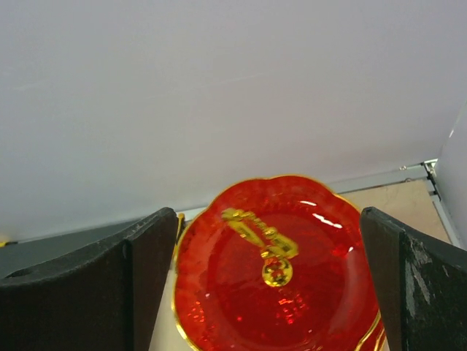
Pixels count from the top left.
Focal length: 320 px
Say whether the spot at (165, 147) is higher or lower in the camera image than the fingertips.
The spot at (165, 147) is higher in the camera image.
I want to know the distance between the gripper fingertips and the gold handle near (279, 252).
The gap between the jaw tips and the gold handle near (279, 252) is about 10.4 cm.
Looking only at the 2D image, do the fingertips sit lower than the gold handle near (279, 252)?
No.
